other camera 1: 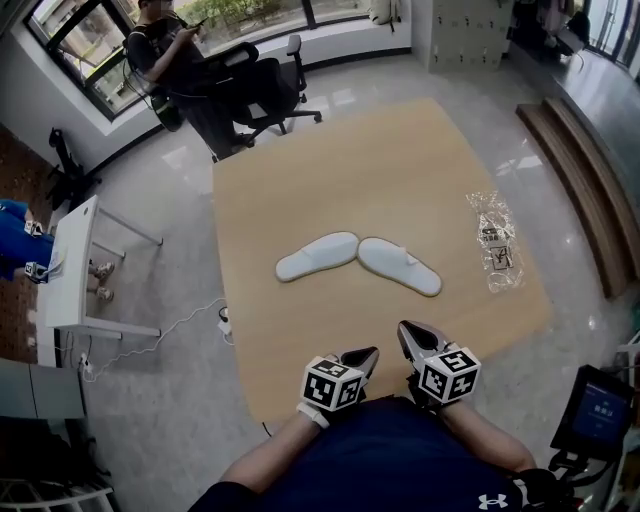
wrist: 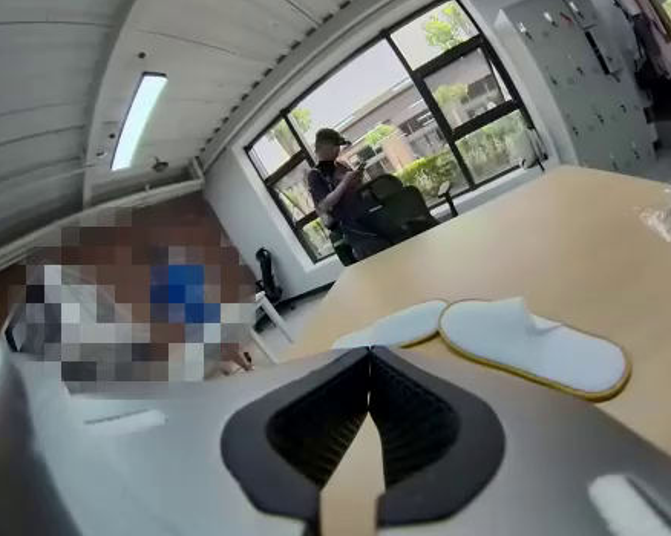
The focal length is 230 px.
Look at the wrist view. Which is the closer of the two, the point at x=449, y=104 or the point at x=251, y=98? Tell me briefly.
The point at x=449, y=104, by the look of it.
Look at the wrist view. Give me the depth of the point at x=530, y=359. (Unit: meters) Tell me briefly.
Looks like 0.2 m.
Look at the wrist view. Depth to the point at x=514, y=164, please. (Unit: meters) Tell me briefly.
About 2.0 m.
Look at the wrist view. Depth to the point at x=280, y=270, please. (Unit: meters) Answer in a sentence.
Its depth is about 3.7 m.
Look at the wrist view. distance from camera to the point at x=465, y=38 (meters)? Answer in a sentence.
It's about 1.5 m away.
